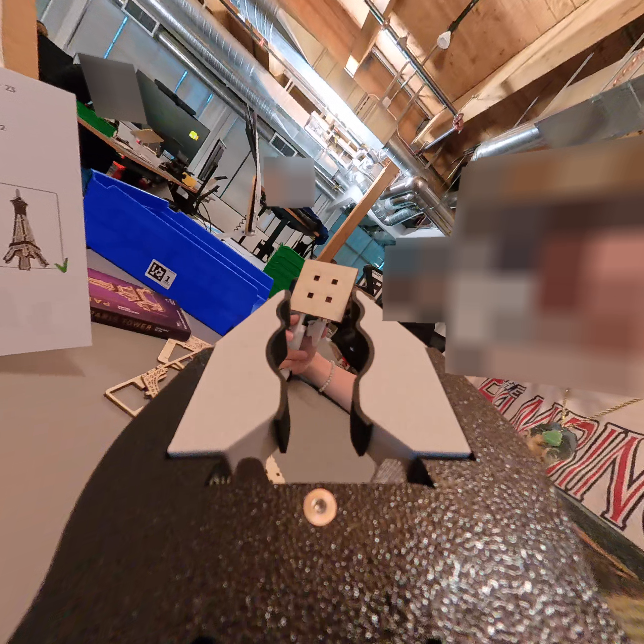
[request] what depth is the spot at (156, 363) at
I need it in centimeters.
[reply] 29.2
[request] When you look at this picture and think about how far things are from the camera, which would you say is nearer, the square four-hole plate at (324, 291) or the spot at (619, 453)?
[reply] square four-hole plate at (324, 291)
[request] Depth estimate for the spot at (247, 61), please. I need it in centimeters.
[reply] 453.4
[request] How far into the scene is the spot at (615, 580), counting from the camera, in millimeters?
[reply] 233
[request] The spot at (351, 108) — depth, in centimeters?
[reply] 314.9
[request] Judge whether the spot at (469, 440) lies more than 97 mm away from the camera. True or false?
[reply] false
